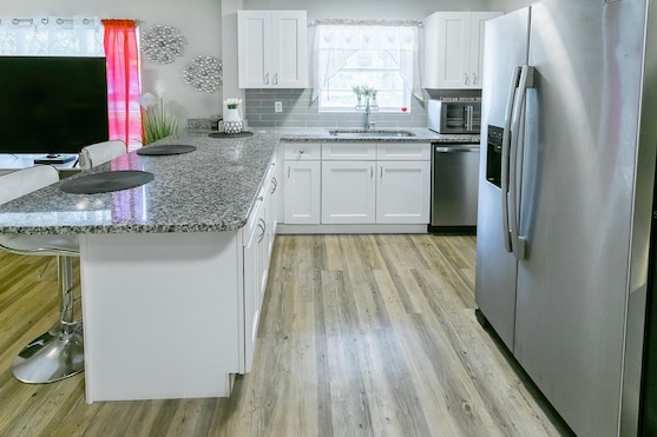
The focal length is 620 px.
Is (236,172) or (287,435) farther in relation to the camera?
(236,172)

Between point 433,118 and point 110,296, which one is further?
point 433,118

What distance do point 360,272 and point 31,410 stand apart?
2438mm

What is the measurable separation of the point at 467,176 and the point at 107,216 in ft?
12.6

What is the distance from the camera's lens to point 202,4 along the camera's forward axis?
583cm

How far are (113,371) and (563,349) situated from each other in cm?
174

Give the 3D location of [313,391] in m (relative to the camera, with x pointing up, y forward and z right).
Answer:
(-0.74, 2.63, -0.07)

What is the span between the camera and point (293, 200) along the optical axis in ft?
18.0

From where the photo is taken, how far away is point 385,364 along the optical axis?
290cm

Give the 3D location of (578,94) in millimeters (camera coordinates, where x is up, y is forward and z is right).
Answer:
(424, 2117, 855)

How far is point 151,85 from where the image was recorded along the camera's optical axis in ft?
19.6

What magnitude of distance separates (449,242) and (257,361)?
2.78 metres

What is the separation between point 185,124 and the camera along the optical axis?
5999 mm

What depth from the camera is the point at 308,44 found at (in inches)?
232

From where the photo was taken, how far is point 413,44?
19.5ft

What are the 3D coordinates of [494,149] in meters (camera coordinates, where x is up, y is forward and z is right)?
(0.34, 3.04, 0.82)

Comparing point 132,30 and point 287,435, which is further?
point 132,30

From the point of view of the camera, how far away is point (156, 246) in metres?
2.34

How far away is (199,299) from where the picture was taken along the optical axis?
2393 mm

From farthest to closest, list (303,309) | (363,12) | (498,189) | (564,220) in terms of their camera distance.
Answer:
(363,12) > (303,309) > (498,189) > (564,220)

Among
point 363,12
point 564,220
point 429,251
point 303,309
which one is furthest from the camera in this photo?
point 363,12

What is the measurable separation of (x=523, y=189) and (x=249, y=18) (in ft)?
11.8

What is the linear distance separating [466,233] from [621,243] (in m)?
3.70
